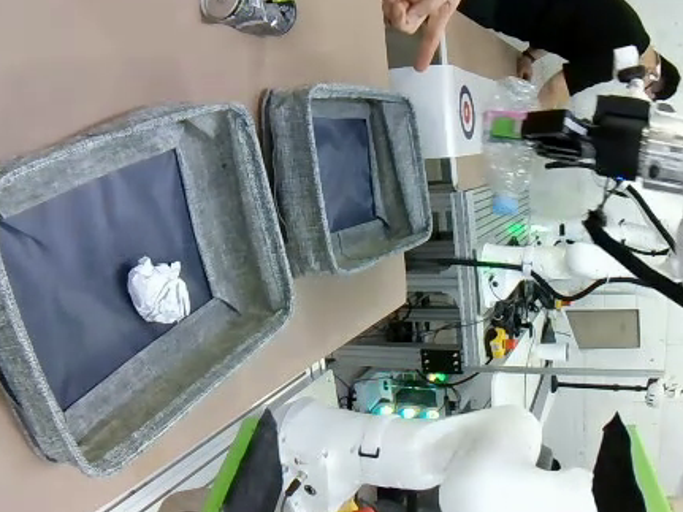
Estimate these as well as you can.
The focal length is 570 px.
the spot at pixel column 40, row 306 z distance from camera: 45 centimeters
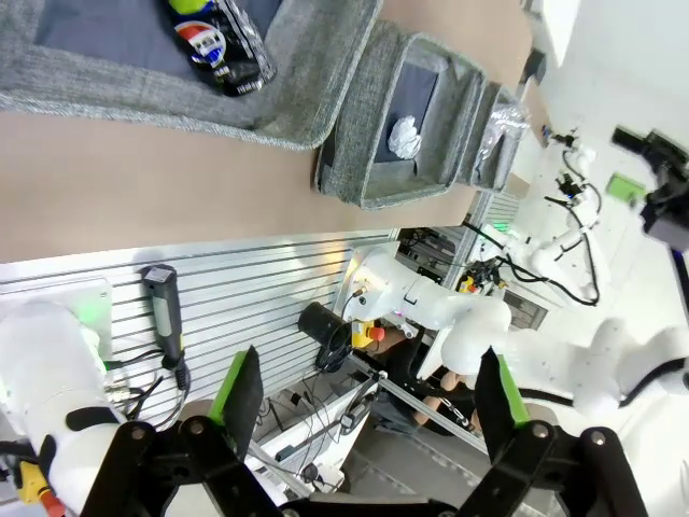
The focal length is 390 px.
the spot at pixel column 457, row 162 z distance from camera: 62 centimeters
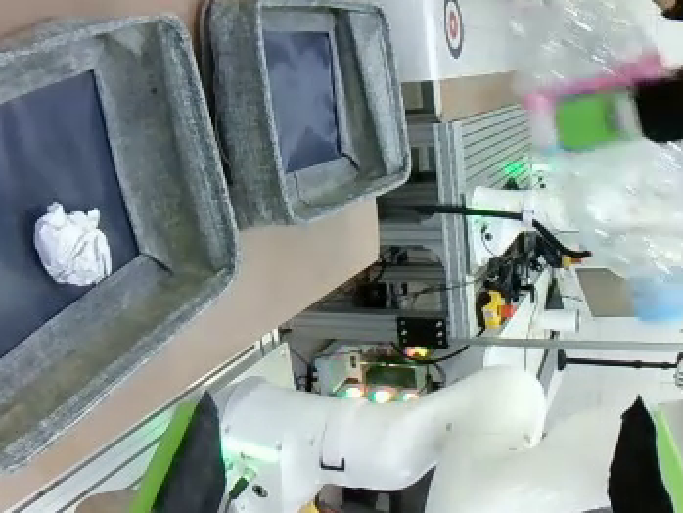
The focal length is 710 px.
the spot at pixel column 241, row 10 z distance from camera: 64 centimeters
